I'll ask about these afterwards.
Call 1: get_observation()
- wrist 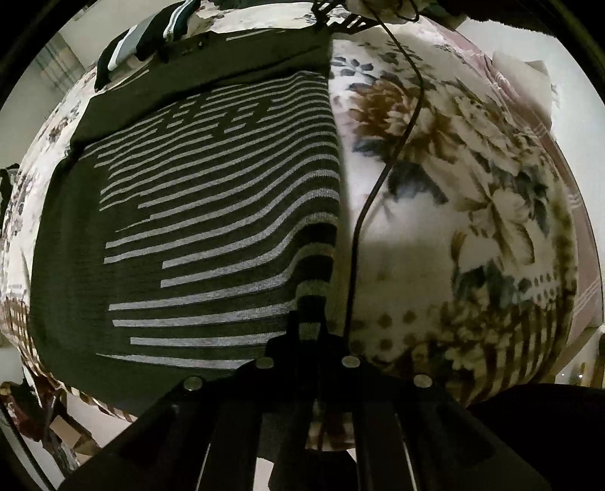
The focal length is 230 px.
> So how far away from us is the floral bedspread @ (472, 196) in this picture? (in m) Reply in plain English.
Roughly 0.178 m.
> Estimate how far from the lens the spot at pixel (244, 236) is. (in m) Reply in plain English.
I'd estimate 0.172 m.
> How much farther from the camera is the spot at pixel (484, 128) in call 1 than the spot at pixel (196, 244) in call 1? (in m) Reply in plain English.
0.035 m.
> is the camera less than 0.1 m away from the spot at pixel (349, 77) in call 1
no
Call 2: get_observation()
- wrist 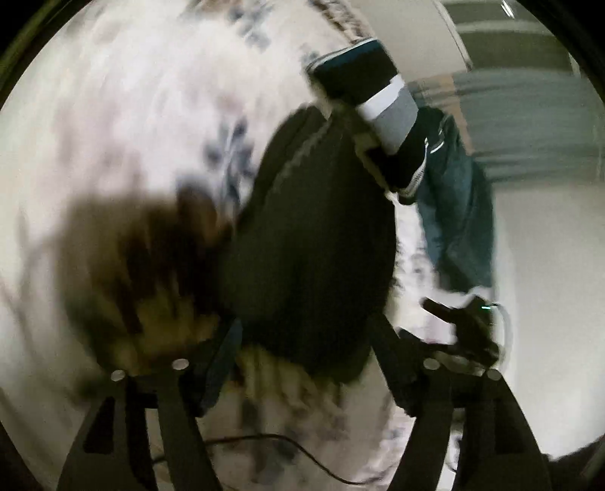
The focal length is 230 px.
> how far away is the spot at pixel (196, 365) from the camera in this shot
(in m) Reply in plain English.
0.070 m from the camera.
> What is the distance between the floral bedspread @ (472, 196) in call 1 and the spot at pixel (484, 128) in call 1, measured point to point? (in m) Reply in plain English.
My estimate is 0.144 m.
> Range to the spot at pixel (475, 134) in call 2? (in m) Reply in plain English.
The camera is 1.075 m from the spot at pixel (475, 134) in call 2.
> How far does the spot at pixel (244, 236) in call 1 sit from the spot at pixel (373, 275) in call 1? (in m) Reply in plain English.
The distance is about 0.101 m.
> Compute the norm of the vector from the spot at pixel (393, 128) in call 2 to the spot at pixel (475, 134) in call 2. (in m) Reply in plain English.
1.375 m or so.
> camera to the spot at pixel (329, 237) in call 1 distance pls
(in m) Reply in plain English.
Around 0.149 m.
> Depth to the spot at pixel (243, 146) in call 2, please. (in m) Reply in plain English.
Roughly 0.186 m from the viewpoint.
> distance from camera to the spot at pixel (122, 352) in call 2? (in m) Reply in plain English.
It's roughly 0.098 m from the lens.
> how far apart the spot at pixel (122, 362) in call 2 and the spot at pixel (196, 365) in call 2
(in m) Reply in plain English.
Around 0.083 m.
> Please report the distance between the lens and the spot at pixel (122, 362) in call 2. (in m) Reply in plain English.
The spot at pixel (122, 362) in call 2 sits about 0.097 m away.
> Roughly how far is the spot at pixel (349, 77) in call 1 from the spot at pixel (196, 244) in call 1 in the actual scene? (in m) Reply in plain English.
That's roughly 0.275 m.
